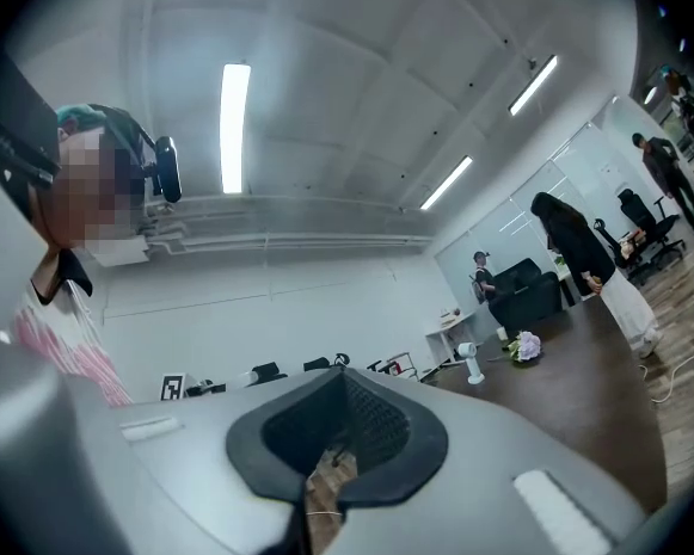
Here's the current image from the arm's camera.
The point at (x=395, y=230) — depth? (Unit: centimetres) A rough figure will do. 431 cm
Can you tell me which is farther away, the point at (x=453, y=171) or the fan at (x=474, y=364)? The point at (x=453, y=171)
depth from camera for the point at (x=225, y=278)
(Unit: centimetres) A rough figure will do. 239 cm
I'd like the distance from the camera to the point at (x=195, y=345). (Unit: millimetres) 1836 mm
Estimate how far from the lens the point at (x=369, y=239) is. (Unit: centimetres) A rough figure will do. 328 cm
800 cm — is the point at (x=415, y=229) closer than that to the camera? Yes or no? Yes
